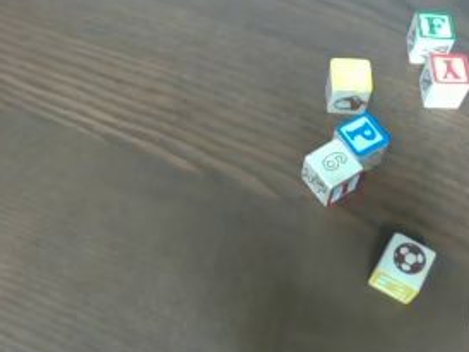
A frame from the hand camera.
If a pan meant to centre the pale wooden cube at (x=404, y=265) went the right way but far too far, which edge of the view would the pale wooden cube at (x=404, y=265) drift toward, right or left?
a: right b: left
b: left
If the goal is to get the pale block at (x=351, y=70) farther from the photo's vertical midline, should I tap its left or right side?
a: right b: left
b: left
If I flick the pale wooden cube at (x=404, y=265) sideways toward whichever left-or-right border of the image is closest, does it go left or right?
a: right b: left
a: right
